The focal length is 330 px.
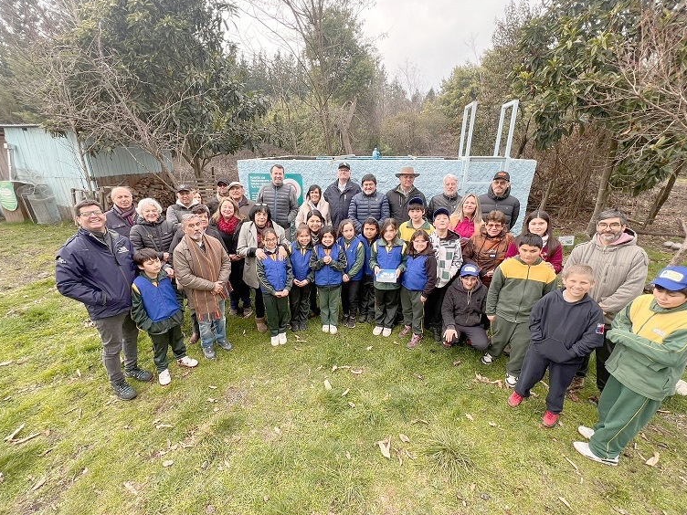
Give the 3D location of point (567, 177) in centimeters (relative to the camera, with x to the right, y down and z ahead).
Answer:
(706, -252, 1049)

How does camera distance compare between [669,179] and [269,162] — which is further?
[669,179]

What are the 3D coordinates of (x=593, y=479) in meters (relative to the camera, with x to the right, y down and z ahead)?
(1.97, 1.76, 2.60)

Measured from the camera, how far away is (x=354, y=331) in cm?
466

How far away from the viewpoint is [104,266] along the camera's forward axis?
3023mm

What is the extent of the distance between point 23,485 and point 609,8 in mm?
10902

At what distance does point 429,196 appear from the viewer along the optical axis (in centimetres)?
719

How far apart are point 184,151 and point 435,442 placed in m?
10.2

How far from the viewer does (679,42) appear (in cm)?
476

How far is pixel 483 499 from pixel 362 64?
1854 centimetres

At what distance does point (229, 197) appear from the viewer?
4.88 meters

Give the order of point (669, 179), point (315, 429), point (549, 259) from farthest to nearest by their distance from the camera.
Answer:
point (669, 179) → point (549, 259) → point (315, 429)

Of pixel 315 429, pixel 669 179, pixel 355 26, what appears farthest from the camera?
pixel 355 26

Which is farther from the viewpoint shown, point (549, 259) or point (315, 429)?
point (549, 259)

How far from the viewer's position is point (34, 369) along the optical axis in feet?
12.8

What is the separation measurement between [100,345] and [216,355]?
62.5 inches

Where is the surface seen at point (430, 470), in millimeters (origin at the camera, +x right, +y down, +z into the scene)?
(713, 1748, 2683)

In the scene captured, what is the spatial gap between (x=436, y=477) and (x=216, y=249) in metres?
3.15

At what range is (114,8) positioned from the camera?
26.8 ft

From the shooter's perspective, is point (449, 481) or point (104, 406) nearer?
point (449, 481)

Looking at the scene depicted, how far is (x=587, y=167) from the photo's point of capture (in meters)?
10.0

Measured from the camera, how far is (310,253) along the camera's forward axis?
4.32 m

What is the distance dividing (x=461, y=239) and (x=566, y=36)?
562 centimetres
